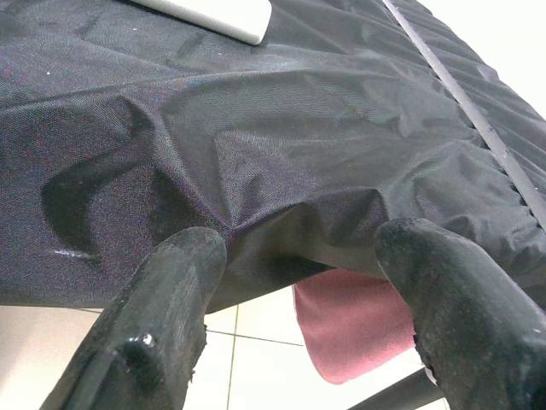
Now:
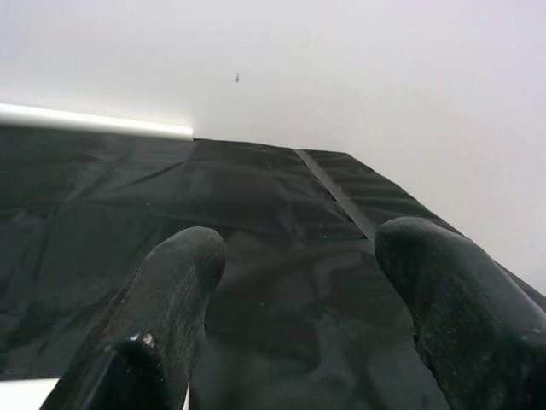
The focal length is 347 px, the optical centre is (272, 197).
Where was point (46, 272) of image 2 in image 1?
out of view
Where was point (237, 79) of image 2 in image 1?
out of view
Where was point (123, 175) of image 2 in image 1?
out of view
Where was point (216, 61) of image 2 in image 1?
out of view
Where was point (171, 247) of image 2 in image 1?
on the gripper
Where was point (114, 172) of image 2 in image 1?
out of view
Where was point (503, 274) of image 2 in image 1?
on the gripper
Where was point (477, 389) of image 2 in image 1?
on the gripper
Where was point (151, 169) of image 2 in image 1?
out of view
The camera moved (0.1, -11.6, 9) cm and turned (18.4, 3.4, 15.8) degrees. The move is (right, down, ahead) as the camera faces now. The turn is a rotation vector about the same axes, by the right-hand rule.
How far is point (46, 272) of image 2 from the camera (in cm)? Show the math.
In image 1: out of view, so can't triangulate
Depth ≈ 20.6 cm
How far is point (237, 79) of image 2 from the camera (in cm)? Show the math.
In image 1: out of view, so can't triangulate
Depth ≈ 58.9 cm
